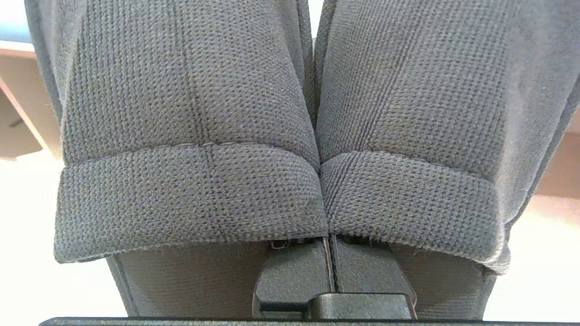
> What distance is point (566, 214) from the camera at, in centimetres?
94.8 cm.
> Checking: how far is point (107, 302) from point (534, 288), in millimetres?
1087 mm.
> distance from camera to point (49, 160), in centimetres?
86.2 cm.
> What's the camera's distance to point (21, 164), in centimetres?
86.9 cm.
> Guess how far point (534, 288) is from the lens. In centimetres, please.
77.0 cm.
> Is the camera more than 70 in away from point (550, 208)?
No.
